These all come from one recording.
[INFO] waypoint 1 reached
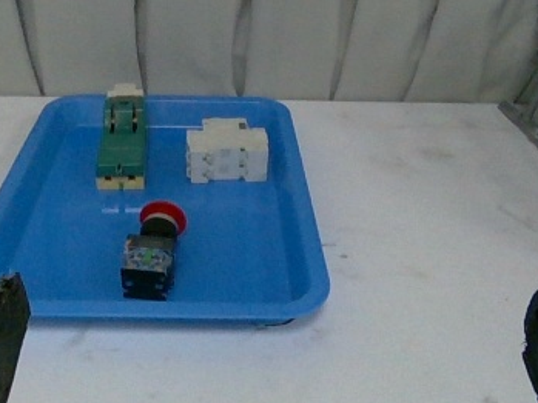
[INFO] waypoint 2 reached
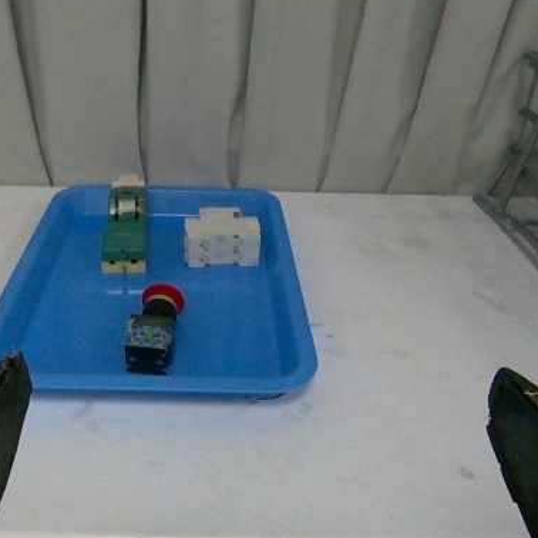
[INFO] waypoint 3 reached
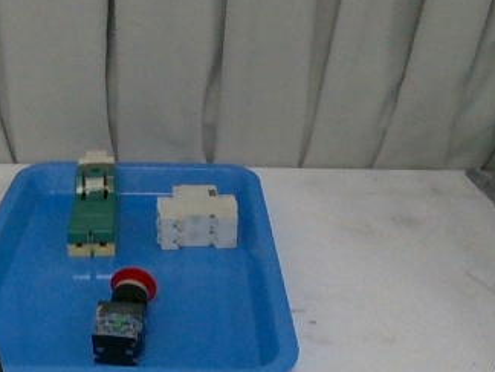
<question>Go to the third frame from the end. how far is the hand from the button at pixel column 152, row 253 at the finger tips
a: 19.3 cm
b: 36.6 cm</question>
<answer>b</answer>
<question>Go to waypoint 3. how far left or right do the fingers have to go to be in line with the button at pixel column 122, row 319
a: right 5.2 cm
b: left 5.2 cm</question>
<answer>b</answer>
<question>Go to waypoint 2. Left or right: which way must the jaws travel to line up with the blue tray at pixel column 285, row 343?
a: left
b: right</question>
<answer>b</answer>
